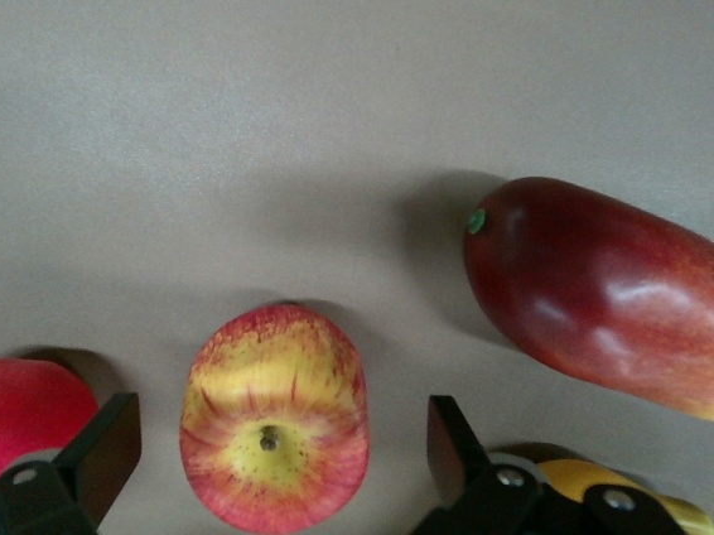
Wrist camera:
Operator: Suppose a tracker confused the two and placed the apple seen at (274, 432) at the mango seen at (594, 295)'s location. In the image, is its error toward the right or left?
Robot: right
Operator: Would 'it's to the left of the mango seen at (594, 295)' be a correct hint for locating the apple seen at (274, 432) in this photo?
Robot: yes
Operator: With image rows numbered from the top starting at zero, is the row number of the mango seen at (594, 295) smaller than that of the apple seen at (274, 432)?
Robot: yes
